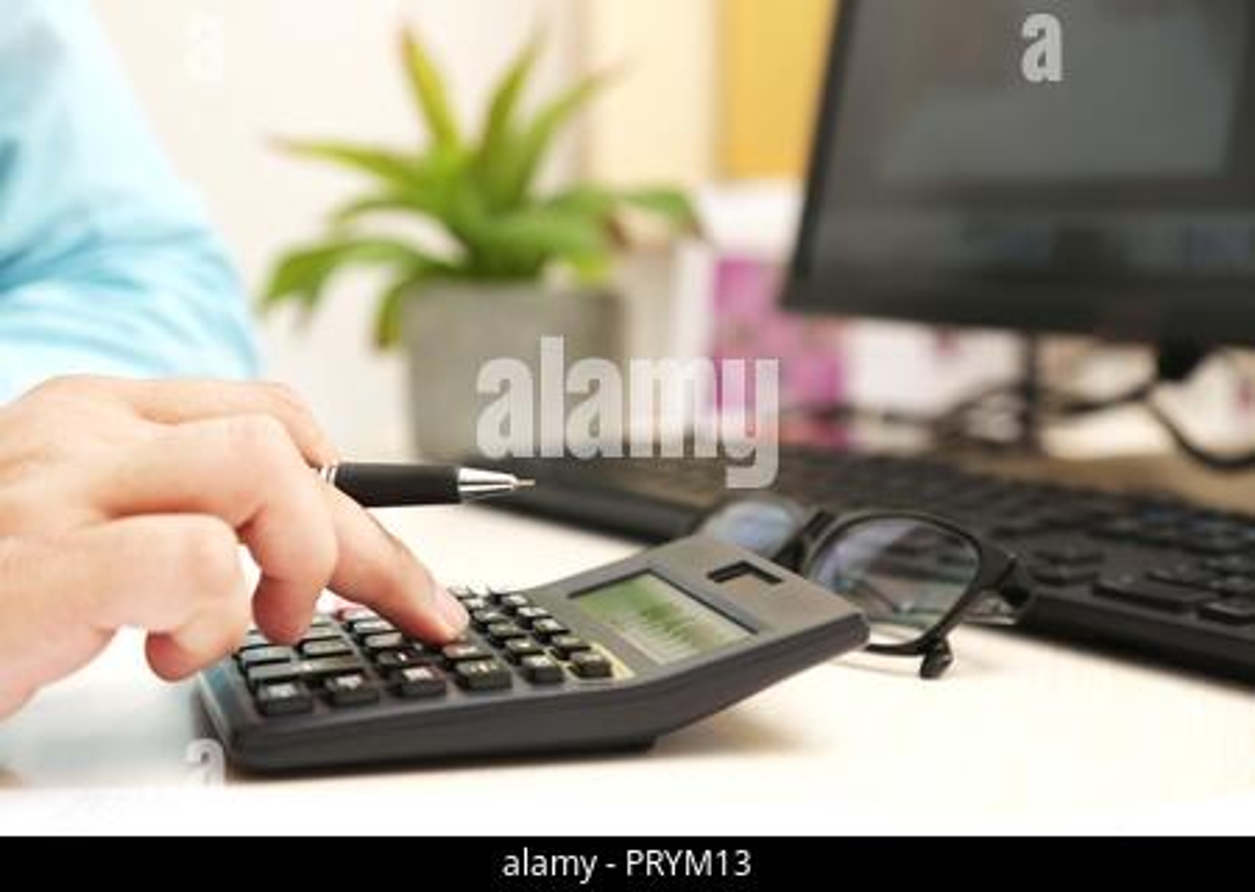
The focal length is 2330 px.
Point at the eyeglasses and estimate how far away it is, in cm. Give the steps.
Location: (885, 570)
Opposite edges: (709, 514), (1022, 614)
Size in the image = √((1022 − 709)² + (614 − 514)²) = 329 px
True size ≈ 10.2 cm
Depth = focal length × true size / size in the image = 2330 × 10.2 / 329 = 72.2 cm
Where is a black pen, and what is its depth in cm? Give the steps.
Location: (419, 483)
Opposite edges: (319, 475), (528, 486)
Size in the image = √((528 − 319)² + (486 − 475)²) = 209 px
True size ≈ 5.8 cm
Depth = focal length × true size / size in the image = 2330 × 5.8 / 209 = 64.7 cm
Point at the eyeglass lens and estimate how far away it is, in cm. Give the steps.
Location: (899, 575)
Opposite edges: (812, 567), (974, 578)
Size in the image = √((974 − 812)² + (578 − 567)²) = 162 px
True size ≈ 5.1 cm
Depth = focal length × true size / size in the image = 2330 × 5.1 / 162 = 73.4 cm
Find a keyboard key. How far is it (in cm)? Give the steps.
Location: (1153, 595)
Opposite edges: (1094, 586), (1214, 597)
Size in the image = √((1214 − 1094)² + (597 − 586)²) = 121 px
True size ≈ 3.5 cm
Depth = focal length × true size / size in the image = 2330 × 3.5 / 121 = 67.4 cm
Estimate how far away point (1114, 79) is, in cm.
100.5
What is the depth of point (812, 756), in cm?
59.5
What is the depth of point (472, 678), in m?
0.590
